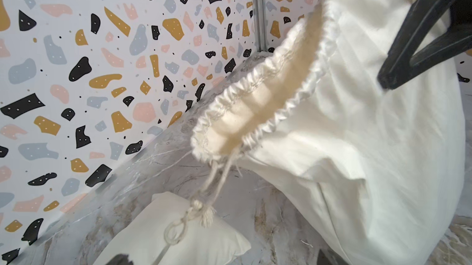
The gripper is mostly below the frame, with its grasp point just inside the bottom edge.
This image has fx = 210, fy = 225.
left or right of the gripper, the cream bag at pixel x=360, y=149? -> right
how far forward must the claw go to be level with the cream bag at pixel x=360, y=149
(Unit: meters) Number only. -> 0.069
